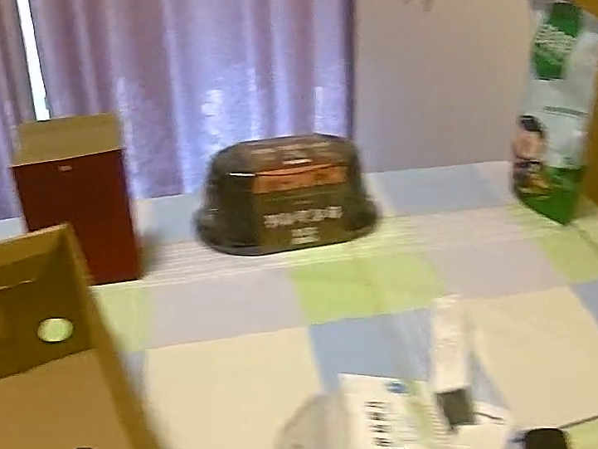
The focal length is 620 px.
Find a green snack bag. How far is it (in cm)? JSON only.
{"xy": [569, 44], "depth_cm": 57.5}
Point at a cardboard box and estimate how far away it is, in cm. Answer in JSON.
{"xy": [71, 178], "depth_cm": 54.9}
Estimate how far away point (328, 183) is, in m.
0.64
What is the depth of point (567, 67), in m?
0.58
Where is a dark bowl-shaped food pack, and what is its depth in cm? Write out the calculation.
Position in the image: (283, 193)
Opposite edges: (202, 206), (362, 181)
Apparent span = sqrt((362 - 202)^2 + (206 - 181)^2) = 162 px
Actual span ≈ 17.7 cm
Depth = focal length * actual span / apparent span = 620 * 17.7 / 162 = 67.7 cm
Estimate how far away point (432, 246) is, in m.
0.66
